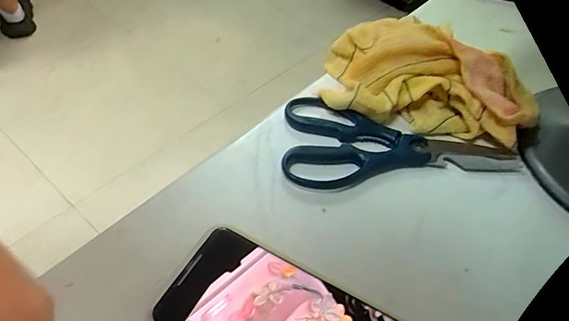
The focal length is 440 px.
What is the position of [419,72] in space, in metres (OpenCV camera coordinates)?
(0.112, -0.073, 0.364)

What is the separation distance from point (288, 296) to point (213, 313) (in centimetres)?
4.4

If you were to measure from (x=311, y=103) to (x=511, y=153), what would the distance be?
6.64 inches

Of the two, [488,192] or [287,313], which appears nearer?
[287,313]

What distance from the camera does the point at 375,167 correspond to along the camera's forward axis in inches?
13.11

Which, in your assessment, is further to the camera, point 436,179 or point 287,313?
point 436,179

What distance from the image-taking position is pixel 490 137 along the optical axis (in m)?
0.360

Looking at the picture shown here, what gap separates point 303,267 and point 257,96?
1.343m

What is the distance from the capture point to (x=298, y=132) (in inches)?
13.86

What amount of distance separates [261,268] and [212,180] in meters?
0.075

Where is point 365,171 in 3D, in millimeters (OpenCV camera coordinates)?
(61, 9, 328)

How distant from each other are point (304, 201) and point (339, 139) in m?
0.068

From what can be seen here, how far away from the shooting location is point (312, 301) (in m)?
0.256

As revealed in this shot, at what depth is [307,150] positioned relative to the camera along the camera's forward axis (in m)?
0.331

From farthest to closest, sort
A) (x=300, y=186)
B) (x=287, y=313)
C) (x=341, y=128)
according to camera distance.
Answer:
1. (x=341, y=128)
2. (x=300, y=186)
3. (x=287, y=313)

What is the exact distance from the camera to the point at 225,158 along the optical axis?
32.2 centimetres

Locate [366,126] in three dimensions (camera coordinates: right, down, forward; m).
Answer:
(0.066, -0.027, 0.352)

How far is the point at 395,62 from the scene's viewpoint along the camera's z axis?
1.194 ft

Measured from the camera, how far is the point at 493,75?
0.363 m

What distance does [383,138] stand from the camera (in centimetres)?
35.0

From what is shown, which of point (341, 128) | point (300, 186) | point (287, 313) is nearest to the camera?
point (287, 313)

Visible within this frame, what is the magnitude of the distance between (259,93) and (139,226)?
131.4 cm

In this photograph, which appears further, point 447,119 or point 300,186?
point 447,119
